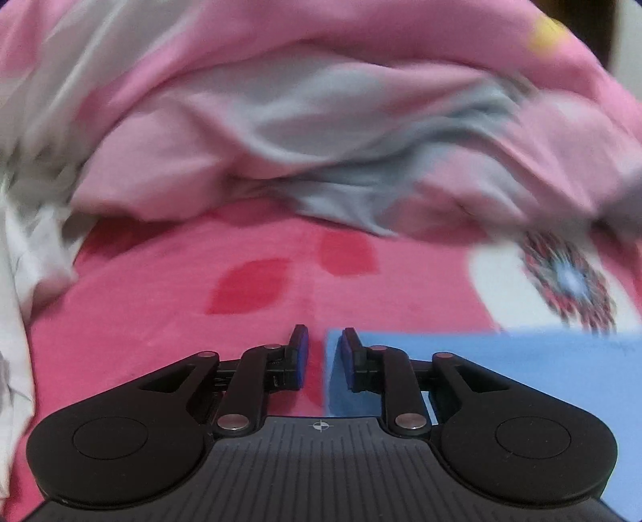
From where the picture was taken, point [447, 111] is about 21 centimeters away.
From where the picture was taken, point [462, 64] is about 20 centimeters away.
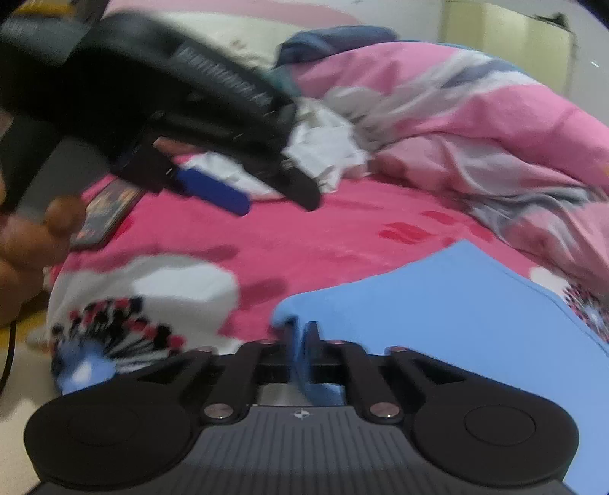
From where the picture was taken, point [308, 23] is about 103 centimeters away.
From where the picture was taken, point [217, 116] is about 8 centimeters away.
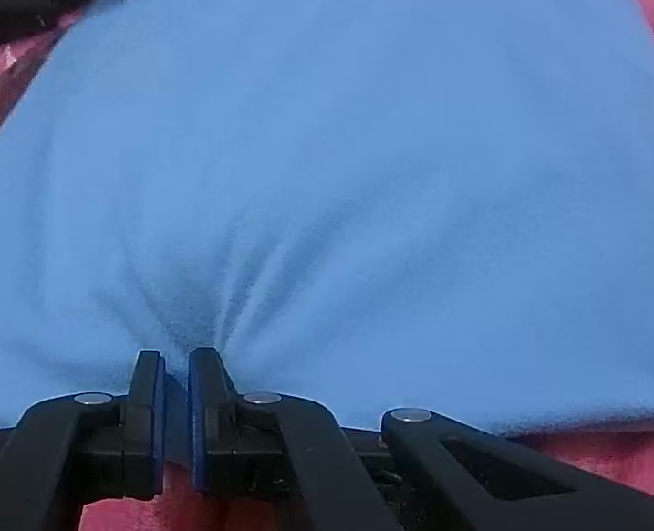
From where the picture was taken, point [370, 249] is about 15 centimeters away.
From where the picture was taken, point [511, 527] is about 7 centimeters away.
